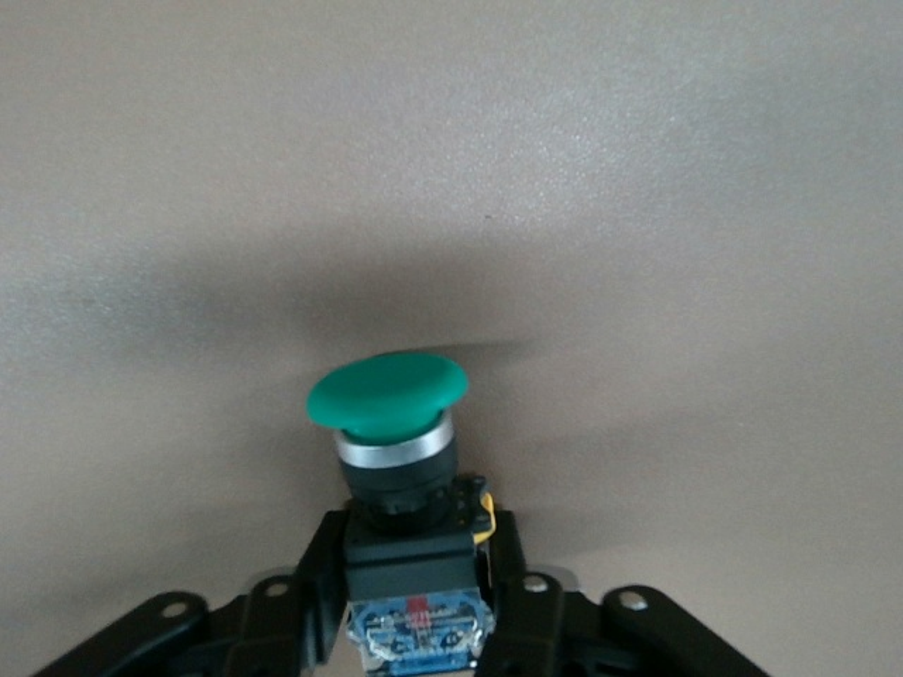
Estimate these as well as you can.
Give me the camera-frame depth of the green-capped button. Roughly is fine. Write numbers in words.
Thirteen centimetres
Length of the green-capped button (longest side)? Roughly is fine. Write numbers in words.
Four centimetres
